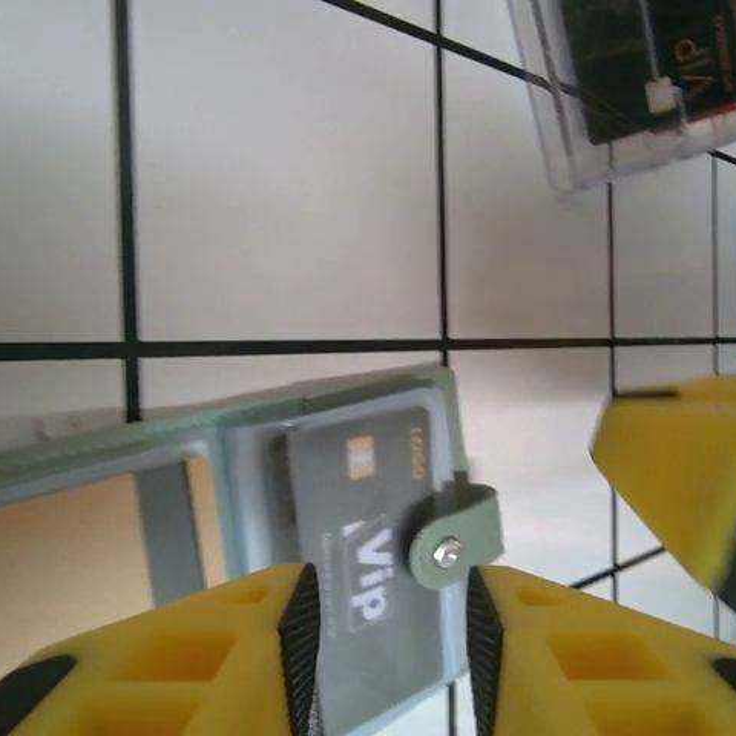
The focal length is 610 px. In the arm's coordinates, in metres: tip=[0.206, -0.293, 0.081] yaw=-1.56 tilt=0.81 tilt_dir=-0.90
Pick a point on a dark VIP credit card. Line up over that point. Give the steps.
Dark VIP credit card: at (695, 37)
Going straight down, the gripper lands at: (211, 513)
Error right in the picture ≈ 0.155 m
Error up in the picture ≈ 0.149 m
Picture right, in the arm's axes = (cos(yaw), sin(yaw)) = (cos(-1.56), sin(-1.56)) = (0.011, -1.000)
Picture up, in the arm's axes = (-sin(yaw), cos(yaw)) = (1.000, 0.011)
Move = error right × picture right + error up × picture up = 0.155 × (0.011, -1.000) + 0.149 × (1.000, 0.011) = (0.151, -0.153) m
New position = tip + move = (0.206, -0.293) + (0.151, -0.153) = (0.357, -0.446) m
Length of the move = √(0.151² + (-0.153)²) = 0.215 m
Lined up to begin with (within 0.02 m)? 0.215 ≥ 0.02, so no
